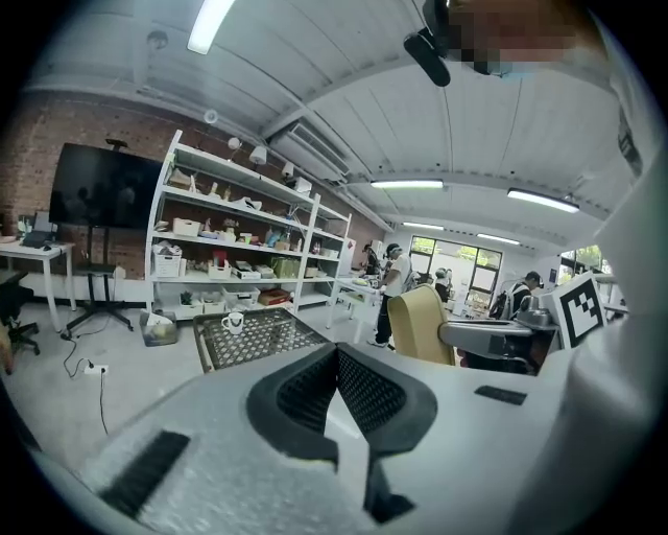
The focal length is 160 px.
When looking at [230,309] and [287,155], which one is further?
[287,155]

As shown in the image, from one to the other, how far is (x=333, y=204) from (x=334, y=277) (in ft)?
5.766

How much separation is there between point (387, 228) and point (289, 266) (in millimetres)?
4207

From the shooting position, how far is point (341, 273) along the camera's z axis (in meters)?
3.510

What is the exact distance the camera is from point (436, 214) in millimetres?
3771

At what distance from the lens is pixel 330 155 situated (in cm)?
222.6

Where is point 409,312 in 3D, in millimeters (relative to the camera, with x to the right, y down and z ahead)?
(94, 59, 179)

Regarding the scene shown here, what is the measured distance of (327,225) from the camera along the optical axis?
11.836 ft

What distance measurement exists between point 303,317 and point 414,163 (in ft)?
10.483

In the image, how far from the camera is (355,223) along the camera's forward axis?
179.01 inches

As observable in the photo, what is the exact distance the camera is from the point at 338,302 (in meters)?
3.616

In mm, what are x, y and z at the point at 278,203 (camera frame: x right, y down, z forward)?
(-951, -1067, 2515)

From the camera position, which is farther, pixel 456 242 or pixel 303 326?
pixel 456 242

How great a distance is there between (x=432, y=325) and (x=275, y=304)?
7.751ft

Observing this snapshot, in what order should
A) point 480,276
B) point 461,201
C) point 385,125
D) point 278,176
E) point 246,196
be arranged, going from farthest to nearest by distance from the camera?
1. point 480,276
2. point 461,201
3. point 278,176
4. point 246,196
5. point 385,125

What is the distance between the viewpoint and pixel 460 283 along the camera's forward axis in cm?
470.8

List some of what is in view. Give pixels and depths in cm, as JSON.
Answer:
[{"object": "cup", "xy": [235, 323], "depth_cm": 66.4}, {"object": "table", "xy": [262, 338], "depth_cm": 73.8}, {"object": "container", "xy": [423, 325], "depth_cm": 17.2}]

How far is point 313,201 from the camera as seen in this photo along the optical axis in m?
2.355
